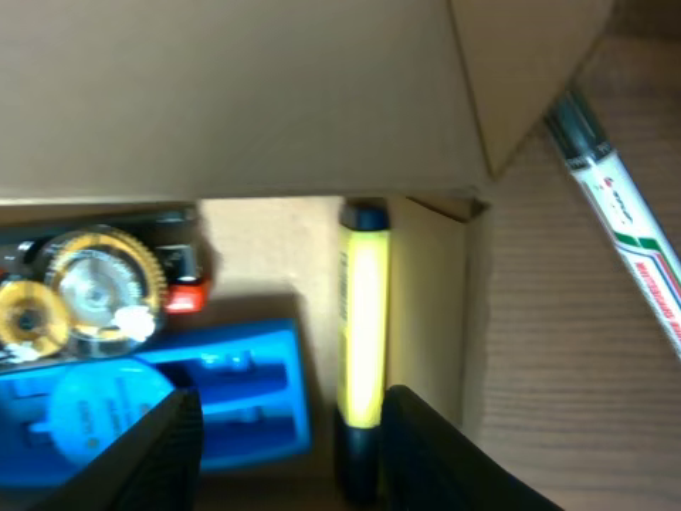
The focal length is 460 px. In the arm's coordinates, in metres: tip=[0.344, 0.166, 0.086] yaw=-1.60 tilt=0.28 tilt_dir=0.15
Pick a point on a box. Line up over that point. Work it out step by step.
Box: at (290, 114)
Where the gripper would land: (301, 302)
Error right in the picture: about -0.001 m
Error up in the picture: about 0.062 m
Picture right, in the arm's axes = (cos(yaw), sin(yaw)) = (cos(-1.60), sin(-1.60)) = (-0.029, -1.000)
Picture up, in the arm's axes = (-sin(yaw), cos(yaw)) = (1.000, -0.029)
Move = error right * picture right + error up * picture up = -0.001 * (-0.029, -1.000) + 0.062 * (1.000, -0.029) = (0.062, -0.001) m
Target = tip + move = (0.344, 0.166) + (0.062, -0.001) = (0.406, 0.165) m
Distance to move = sqrt(0.062^2 + (-0.001)^2) = 0.062 m
Lined up to begin with (within 0.02 m)? 0.062 >= 0.02, so no
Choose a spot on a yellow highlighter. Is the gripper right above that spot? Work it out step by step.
Yellow highlighter: at (363, 219)
Where the gripper would land: (301, 302)
Error right in the picture: about 0.022 m
Error up in the picture: about 0.036 m
Picture right, in the arm's axes = (cos(yaw), sin(yaw)) = (cos(-1.60), sin(-1.60)) = (-0.029, -1.000)
Picture up, in the arm's axes = (-sin(yaw), cos(yaw)) = (1.000, -0.029)
Move = error right * picture right + error up * picture up = 0.022 * (-0.029, -1.000) + 0.036 * (1.000, -0.029) = (0.035, -0.023) m
Target = tip + move = (0.344, 0.166) + (0.035, -0.023) = (0.379, 0.143) m
Distance to move = sqrt(0.035^2 + (-0.023)^2) = 0.042 m
Lined up (within 0.02 m)? 0.042 >= 0.02, so no
